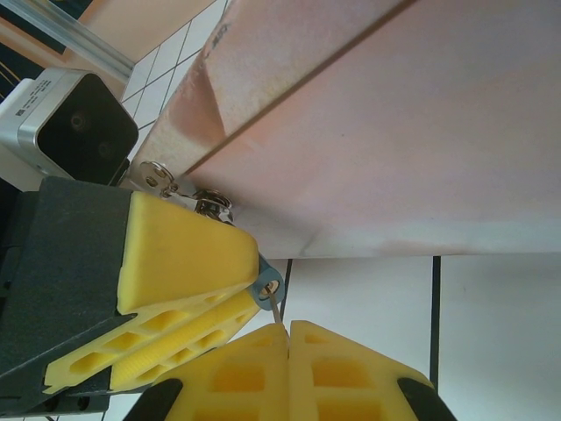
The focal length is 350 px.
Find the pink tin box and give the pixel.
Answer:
[394,132]

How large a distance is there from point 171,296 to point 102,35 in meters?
0.80

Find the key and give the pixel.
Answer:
[276,309]

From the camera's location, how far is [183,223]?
98 mm

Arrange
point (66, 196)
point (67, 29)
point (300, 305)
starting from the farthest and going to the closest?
1. point (67, 29)
2. point (300, 305)
3. point (66, 196)

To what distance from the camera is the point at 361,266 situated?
20.8 centimetres

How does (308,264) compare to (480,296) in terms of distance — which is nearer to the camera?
(480,296)

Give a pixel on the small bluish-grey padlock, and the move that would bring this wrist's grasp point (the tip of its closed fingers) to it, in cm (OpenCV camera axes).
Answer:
(270, 282), offset (-0.5, -1.2, 2.2)

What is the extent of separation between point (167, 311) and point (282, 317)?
150 mm

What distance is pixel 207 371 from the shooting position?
6.7 centimetres

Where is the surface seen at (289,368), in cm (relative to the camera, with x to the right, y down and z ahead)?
(0.2, 3.0, 6.6)

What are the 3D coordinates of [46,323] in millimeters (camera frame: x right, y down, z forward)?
(-53, 25, 78)

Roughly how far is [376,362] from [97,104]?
0.494ft

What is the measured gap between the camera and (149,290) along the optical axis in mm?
83

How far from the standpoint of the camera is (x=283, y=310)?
0.766 ft

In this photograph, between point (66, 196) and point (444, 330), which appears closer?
point (66, 196)

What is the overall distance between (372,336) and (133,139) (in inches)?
6.38

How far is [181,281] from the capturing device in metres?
0.09

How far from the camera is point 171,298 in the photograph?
0.09m

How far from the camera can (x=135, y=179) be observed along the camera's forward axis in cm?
13.3
